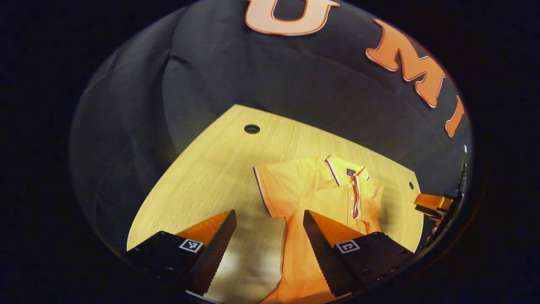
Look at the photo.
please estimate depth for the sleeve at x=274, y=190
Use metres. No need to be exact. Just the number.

0.32

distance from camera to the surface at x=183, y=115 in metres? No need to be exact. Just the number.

0.49

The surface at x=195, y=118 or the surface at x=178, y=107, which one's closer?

surface at x=178, y=107

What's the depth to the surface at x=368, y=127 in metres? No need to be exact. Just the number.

0.42

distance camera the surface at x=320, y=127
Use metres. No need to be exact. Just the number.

0.52

